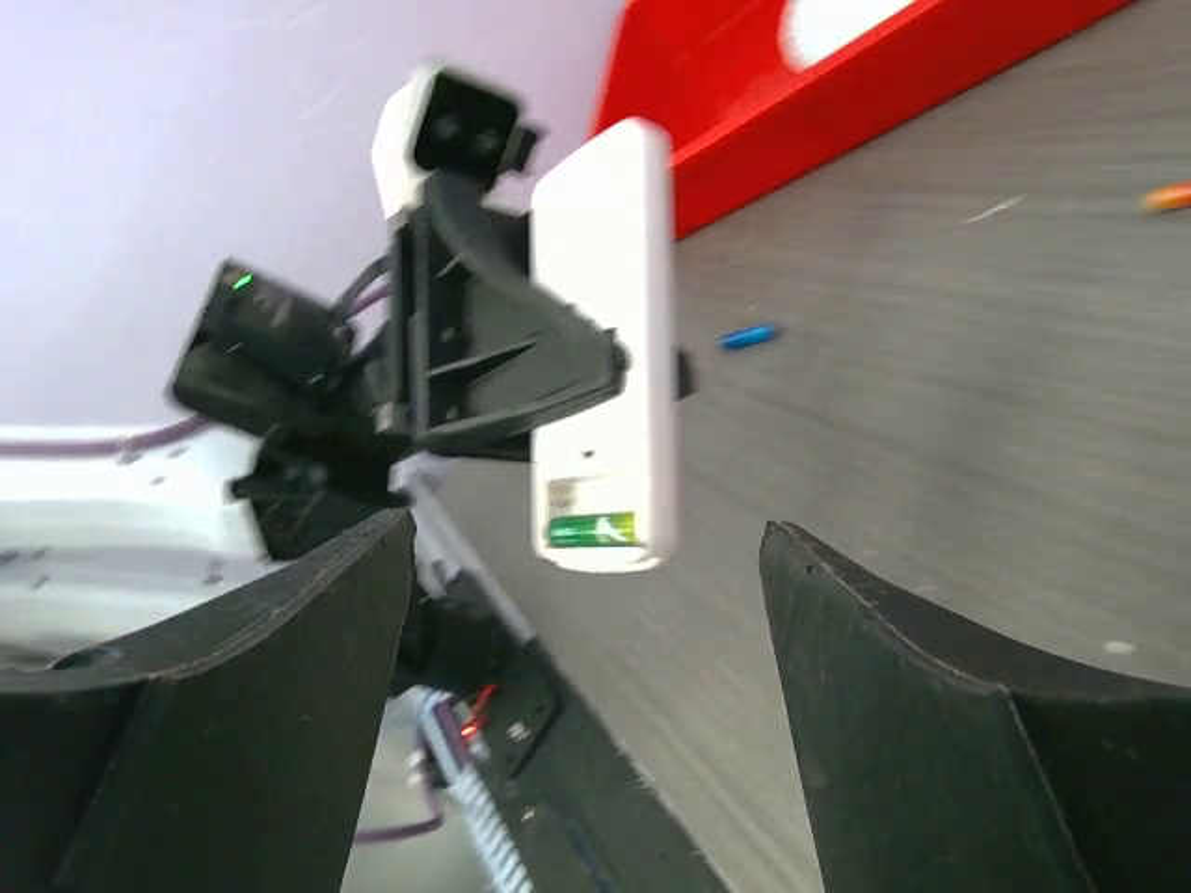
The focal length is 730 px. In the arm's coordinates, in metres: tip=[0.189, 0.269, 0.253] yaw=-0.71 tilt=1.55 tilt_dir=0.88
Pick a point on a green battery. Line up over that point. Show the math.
Green battery: pixel (572, 531)
Going straight down, the gripper lands at: (1041, 755)
Offset right in the picture ≈ -0.044 m
Offset up in the picture ≈ 0.034 m
Picture right, in the arm's axes = (cos(yaw), sin(yaw)) = (cos(-0.71), sin(-0.71)) = (0.758, -0.652)
Picture up, in the arm's axes = (-sin(yaw), cos(yaw)) = (0.652, 0.758)
Move = offset right × picture right + offset up × picture up = -0.044 × (0.758, -0.652) + 0.034 × (0.652, 0.758) = (-0.011, 0.054) m
Goal = tip + move = (0.189, 0.269) + (-0.011, 0.054) = (0.178, 0.323) m
Length of the move = √((-0.011)² + 0.054²) = 0.055 m
Lined up before the move (within 0.02 m)? 0.055 ≥ 0.02, so no
